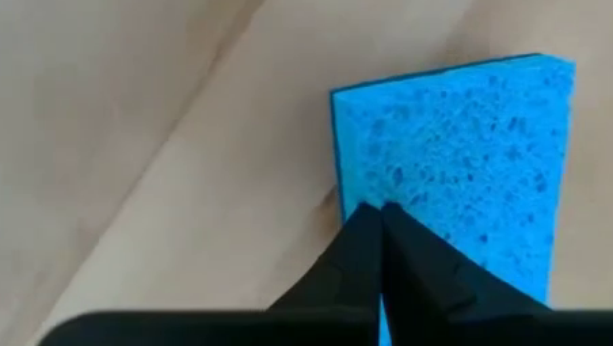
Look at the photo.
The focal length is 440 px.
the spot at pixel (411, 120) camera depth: 102 mm
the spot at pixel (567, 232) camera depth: 160 mm
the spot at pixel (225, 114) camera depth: 116 mm
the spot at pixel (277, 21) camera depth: 110 mm
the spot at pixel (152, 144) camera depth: 115 mm
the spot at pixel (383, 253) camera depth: 82 mm
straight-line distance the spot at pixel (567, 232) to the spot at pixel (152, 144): 149 mm
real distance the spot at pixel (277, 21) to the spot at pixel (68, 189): 67 mm
